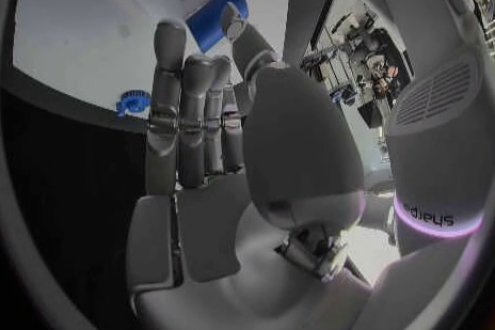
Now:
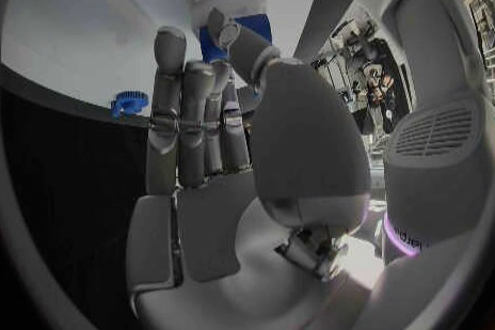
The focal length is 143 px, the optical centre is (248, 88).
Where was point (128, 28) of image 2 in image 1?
[129, 23]
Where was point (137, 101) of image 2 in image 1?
[140, 100]
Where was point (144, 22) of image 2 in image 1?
[142, 17]
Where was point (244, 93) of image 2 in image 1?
[241, 91]
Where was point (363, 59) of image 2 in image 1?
[364, 51]
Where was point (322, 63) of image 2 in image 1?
[324, 60]
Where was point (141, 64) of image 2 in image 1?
[141, 60]
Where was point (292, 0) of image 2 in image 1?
out of view
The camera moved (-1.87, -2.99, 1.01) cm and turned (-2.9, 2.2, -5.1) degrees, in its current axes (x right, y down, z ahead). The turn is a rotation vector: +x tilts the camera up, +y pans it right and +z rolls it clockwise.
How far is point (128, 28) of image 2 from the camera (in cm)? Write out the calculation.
Match in image 1: (129, 23)
Lens distortion: too large to triangulate
Estimated depth ≈ 10.0 cm
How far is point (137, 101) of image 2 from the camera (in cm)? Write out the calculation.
Match in image 1: (140, 100)
Lens distortion: too large to triangulate
Estimated depth ≈ 19.9 cm
